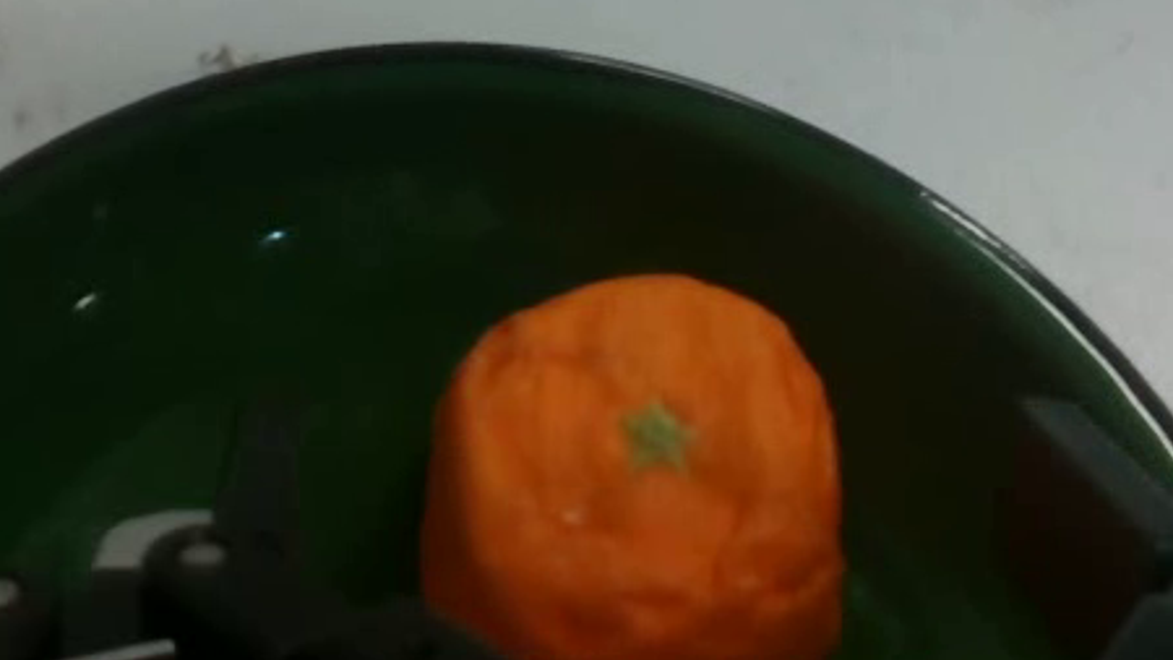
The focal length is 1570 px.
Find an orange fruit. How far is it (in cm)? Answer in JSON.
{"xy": [639, 478], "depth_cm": 19.0}
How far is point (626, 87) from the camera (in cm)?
23.6
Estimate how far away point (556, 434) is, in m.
0.194
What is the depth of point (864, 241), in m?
0.224
